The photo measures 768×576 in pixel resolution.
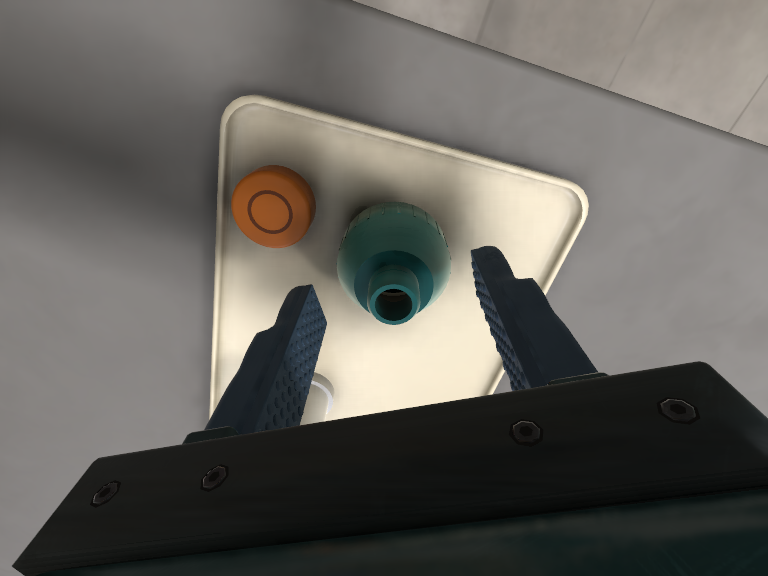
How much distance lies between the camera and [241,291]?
0.639 feet

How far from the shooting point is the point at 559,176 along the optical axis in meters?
0.167

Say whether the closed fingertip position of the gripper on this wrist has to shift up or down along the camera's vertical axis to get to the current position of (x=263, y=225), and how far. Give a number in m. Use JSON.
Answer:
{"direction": "up", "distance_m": 0.027}

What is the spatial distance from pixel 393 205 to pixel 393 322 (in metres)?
0.053

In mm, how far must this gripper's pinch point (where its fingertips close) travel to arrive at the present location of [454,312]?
57

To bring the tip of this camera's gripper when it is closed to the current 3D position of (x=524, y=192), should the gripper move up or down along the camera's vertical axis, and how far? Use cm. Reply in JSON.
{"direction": "up", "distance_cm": 4.2}

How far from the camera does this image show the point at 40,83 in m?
0.154

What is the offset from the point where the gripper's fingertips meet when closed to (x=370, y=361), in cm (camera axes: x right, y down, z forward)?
(-1.2, 4.2, 6.2)

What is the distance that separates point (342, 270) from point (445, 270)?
1.72 inches

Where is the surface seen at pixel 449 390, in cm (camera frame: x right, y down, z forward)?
(3.9, 6.1, 22.4)

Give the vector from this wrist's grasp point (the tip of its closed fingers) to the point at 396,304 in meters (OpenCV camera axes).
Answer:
(0.001, 0.007, 0.001)

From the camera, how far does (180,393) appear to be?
0.775ft

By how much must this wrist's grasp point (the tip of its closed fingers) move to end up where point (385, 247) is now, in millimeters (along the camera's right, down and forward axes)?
(-4, -16, -7)

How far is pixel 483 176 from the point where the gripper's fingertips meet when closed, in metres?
0.063

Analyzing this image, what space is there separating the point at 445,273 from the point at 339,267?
0.046m

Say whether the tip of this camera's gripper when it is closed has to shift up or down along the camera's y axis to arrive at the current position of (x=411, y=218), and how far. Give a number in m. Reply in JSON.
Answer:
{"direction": "up", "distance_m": 0.028}

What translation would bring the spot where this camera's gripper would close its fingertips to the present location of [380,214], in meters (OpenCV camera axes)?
(-0.006, -0.030, 0.004)

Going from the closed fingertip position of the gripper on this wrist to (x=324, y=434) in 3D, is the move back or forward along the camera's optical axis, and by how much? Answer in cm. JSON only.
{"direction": "back", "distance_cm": 8.8}

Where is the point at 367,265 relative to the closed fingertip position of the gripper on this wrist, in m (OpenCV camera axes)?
(-0.011, -0.009, -0.004)

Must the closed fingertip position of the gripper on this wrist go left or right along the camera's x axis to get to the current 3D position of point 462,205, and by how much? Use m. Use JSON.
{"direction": "right", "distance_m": 0.031}
